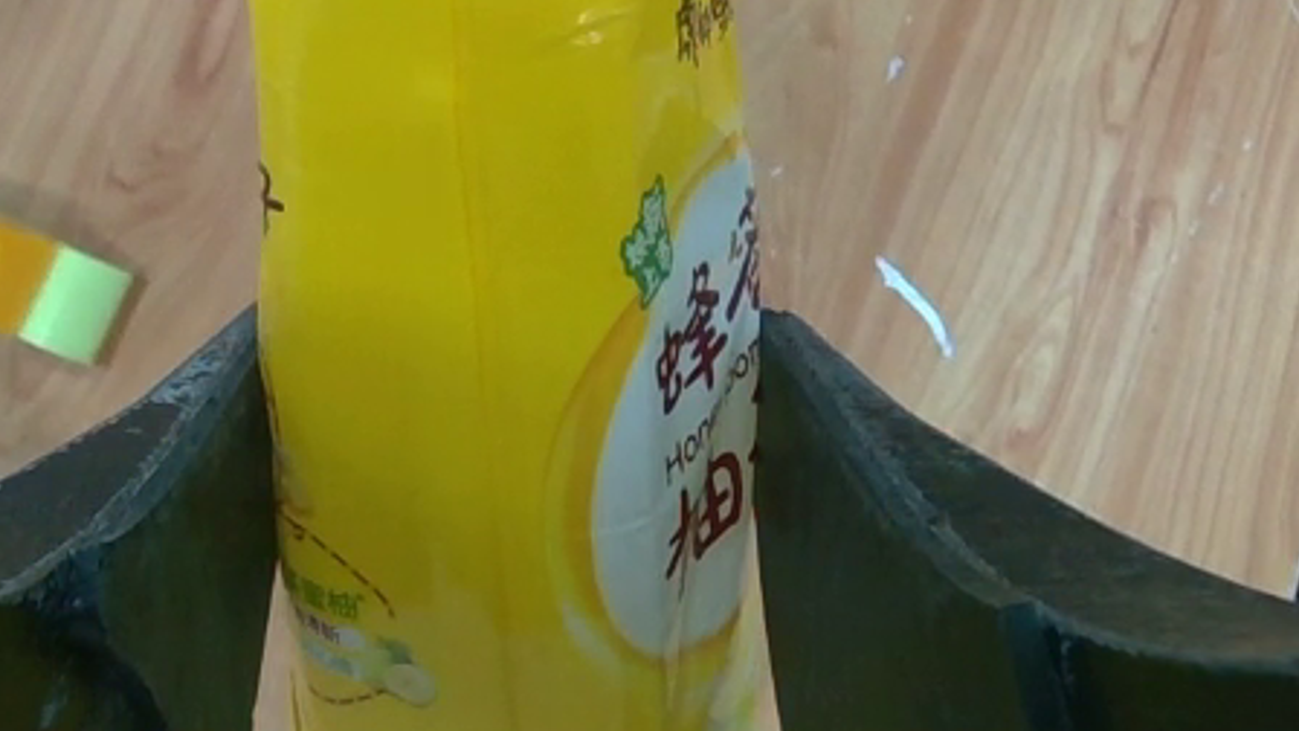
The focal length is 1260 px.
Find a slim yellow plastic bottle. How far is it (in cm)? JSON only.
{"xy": [491, 198], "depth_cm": 10.1}
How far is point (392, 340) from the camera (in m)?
0.107
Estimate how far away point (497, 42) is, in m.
0.096
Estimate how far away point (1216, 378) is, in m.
0.333
